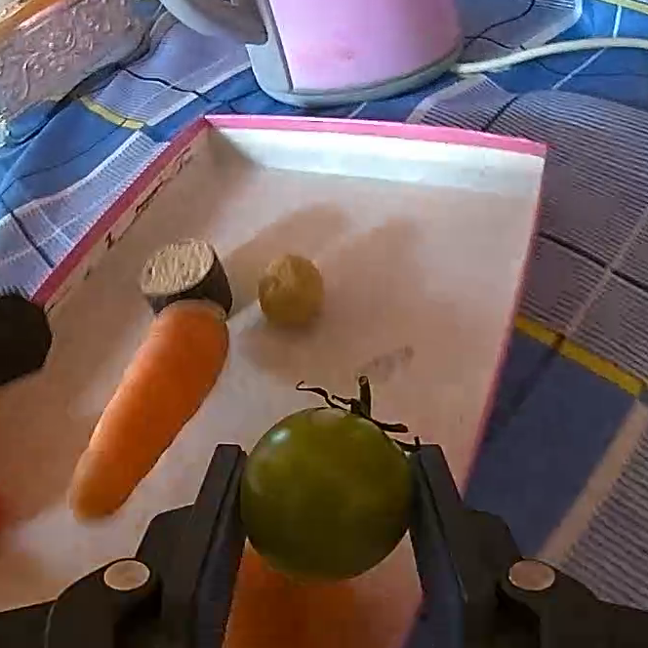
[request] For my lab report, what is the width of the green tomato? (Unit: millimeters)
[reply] 30 millimeters
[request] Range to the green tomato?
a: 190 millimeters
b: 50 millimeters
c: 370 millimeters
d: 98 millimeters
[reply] d: 98 millimeters
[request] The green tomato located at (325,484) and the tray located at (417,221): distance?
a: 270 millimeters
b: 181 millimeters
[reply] b: 181 millimeters
